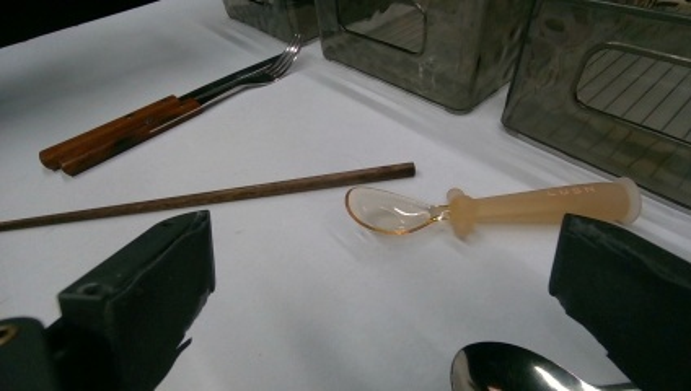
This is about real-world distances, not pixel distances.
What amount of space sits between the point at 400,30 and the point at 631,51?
0.411ft

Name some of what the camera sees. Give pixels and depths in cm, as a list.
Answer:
- metal spoon [520,370]: 11.1 cm
- translucent amber plastic spoon [489,209]: 16.4 cm

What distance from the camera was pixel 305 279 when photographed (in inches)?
6.28

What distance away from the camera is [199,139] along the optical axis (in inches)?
9.68

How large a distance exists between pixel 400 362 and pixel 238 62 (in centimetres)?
29.2

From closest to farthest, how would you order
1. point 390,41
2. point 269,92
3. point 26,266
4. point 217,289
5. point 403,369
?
point 403,369
point 217,289
point 26,266
point 390,41
point 269,92

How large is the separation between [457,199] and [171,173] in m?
0.17

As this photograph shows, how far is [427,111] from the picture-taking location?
0.773 feet

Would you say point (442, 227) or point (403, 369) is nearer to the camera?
point (403, 369)

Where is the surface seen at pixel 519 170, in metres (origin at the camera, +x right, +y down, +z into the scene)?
(0.093, -0.014, 0.190)

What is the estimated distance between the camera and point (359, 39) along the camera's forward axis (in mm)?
260

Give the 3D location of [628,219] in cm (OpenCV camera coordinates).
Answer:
(12.5, 1.0, 15.5)

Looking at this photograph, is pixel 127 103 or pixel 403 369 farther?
pixel 127 103

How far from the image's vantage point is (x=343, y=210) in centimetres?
18.5

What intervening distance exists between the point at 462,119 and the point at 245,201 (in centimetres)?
14.3

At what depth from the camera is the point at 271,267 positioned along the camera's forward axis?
0.17 m

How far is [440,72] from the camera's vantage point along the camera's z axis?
0.22 m

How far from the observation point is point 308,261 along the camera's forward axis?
16.6cm
